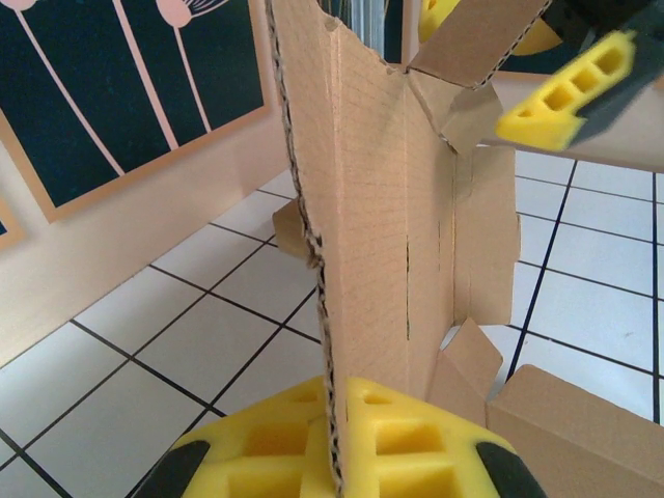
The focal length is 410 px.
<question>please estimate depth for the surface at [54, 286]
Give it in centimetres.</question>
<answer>About 39.5 cm.</answer>
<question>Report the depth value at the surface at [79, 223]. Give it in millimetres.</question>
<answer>About 400 mm.</answer>
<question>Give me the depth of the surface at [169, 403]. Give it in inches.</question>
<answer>About 13.2 in.</answer>
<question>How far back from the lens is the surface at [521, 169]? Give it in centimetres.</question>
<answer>About 61.5 cm.</answer>
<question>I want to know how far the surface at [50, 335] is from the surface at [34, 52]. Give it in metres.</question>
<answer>About 0.258 m.</answer>
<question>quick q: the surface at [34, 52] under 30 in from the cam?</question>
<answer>Yes.</answer>
